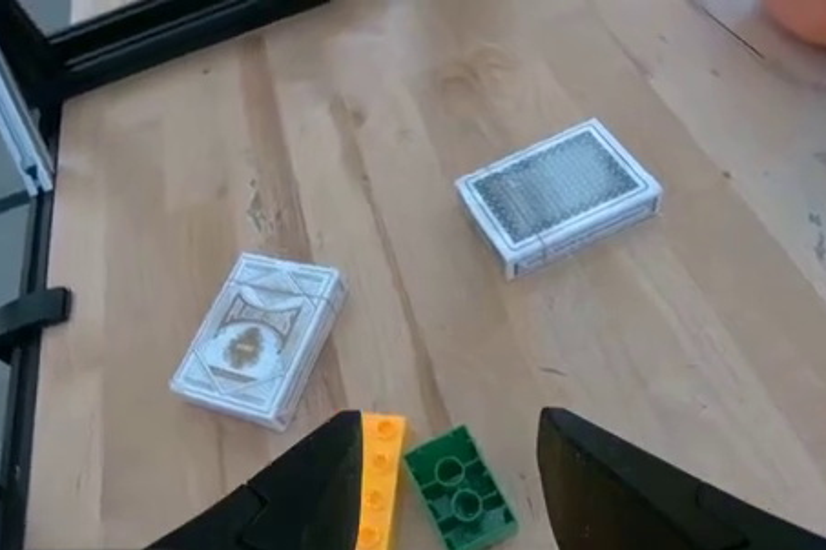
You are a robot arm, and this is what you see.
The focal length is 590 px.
- how long is the green brick @ (458, 488) actually, not in the image
I need it in centimetres.
- 4.9 cm
- How far should the jaws open to grab the green brick @ (458, 488)? I need it in centimetres.
- 3.1 cm
- Camera distance of the green brick @ (458, 488)? I need it in centimetres.
- 25.1 cm
- What's the depth of the yellow brick @ (382, 481) in this frame? I need it in centimetres.
- 25.8 cm
- Compute the norm of the vector from the green brick @ (458, 488) to the yellow brick @ (382, 481). I need it in centimetres.
- 3.4 cm
